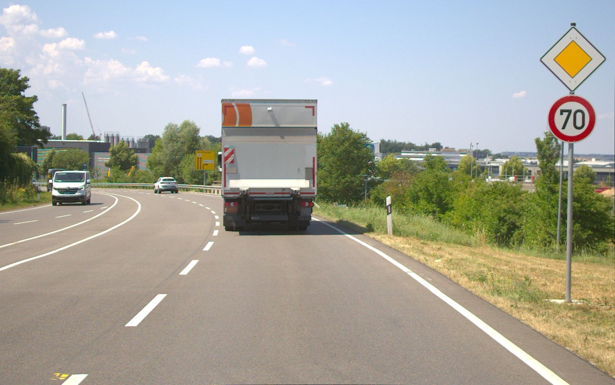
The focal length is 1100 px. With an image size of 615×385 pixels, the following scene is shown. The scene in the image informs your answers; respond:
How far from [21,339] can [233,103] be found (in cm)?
1836

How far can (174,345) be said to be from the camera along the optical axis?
32.2ft

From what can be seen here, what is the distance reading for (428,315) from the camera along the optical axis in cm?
1178

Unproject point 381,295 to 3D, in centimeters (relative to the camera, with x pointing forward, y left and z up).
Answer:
(1374, -96, -133)

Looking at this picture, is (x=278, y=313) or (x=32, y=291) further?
(x=32, y=291)

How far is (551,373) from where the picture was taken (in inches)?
324

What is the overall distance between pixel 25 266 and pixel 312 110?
11606 mm

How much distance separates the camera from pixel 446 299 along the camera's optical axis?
13.2 meters

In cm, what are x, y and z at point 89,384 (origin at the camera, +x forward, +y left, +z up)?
(792, 156, -140)

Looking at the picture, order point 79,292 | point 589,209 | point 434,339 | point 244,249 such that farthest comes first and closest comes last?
point 589,209, point 244,249, point 79,292, point 434,339

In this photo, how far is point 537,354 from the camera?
916 cm

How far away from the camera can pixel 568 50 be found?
13573 mm

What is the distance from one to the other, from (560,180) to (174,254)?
95.2 feet

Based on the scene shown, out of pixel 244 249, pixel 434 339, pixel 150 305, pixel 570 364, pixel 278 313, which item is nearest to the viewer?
pixel 570 364

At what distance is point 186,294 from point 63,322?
290cm

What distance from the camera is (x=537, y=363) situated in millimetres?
8659

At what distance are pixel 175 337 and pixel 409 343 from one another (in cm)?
219

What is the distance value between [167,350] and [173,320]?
6.01 feet

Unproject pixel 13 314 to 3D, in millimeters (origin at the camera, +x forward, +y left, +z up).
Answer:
(11880, 3155, -1351)

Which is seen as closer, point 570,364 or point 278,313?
point 570,364

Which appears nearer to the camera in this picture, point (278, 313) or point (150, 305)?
point (278, 313)

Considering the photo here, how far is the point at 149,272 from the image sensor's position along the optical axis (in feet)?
56.4

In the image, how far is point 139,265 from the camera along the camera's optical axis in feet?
61.2
